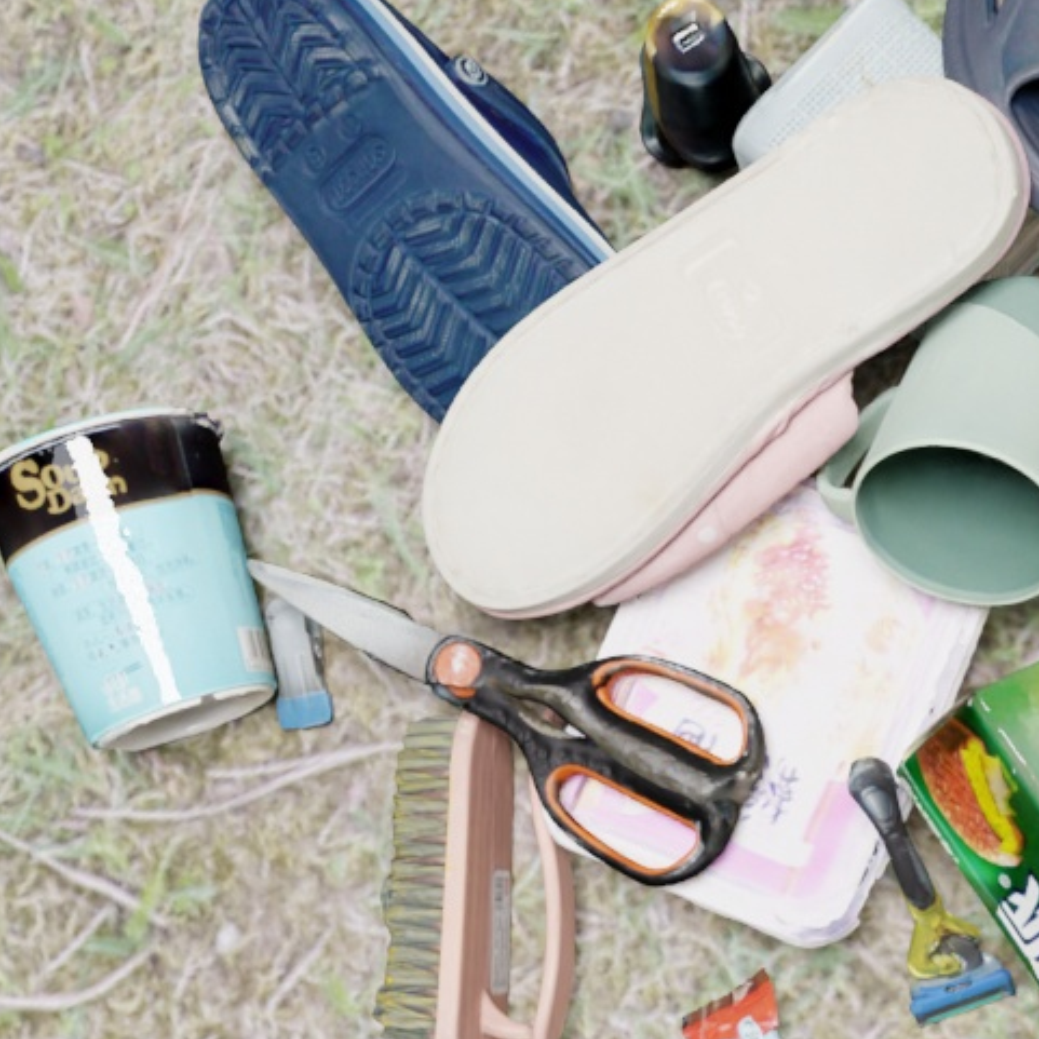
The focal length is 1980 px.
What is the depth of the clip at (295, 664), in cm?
85.0
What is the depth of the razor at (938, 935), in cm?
75.4
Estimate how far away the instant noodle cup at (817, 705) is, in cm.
79.6
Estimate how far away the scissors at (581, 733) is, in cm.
77.0
